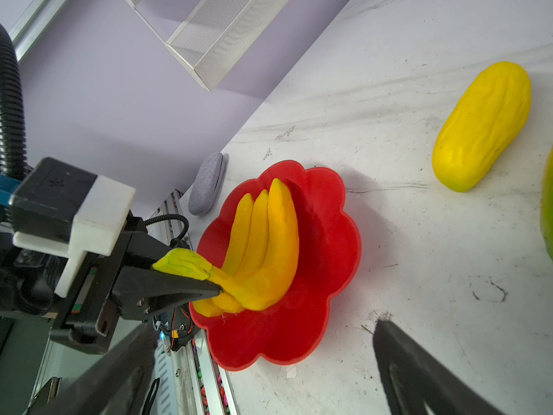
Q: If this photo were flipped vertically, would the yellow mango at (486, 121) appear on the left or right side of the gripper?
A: Right.
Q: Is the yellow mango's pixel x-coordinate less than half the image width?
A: No.
